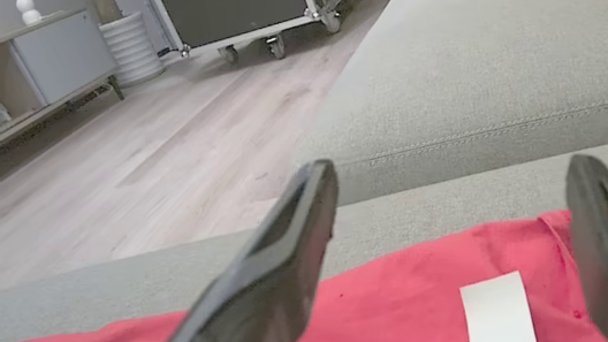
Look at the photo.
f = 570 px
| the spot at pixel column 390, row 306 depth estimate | 259 millimetres. |
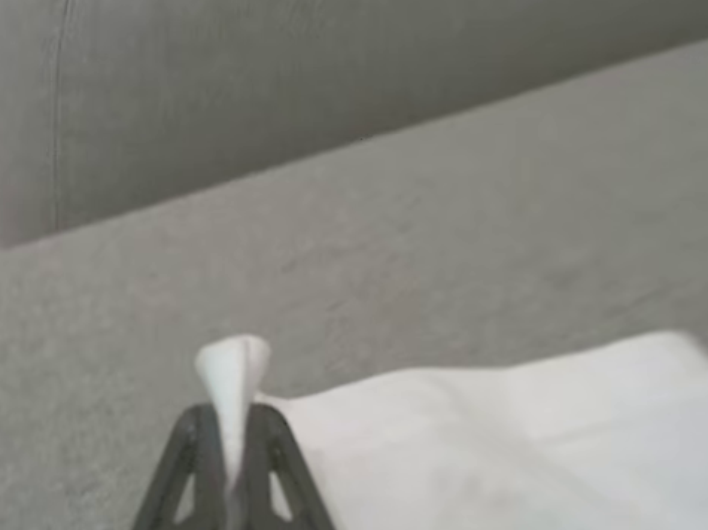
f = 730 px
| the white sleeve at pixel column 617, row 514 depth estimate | 123 millimetres. |
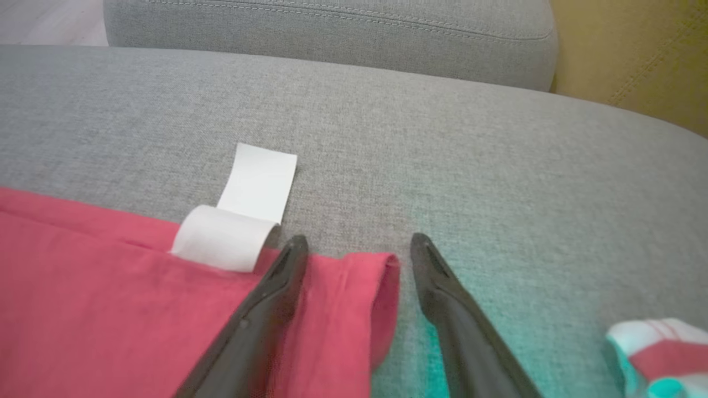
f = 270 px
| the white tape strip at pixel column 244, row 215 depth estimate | 100 millimetres. |
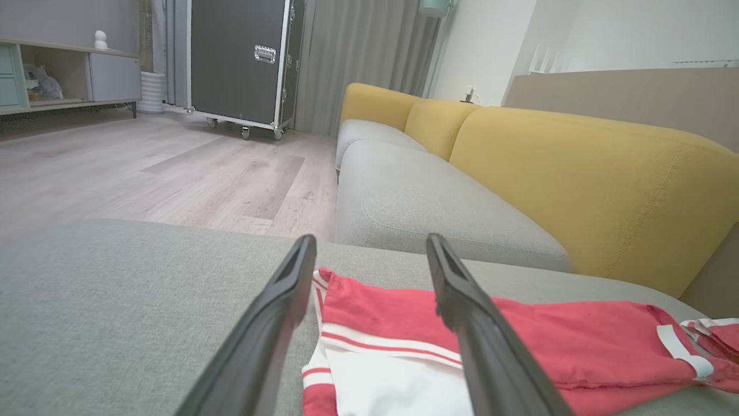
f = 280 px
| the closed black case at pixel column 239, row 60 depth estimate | 2155 millimetres. |
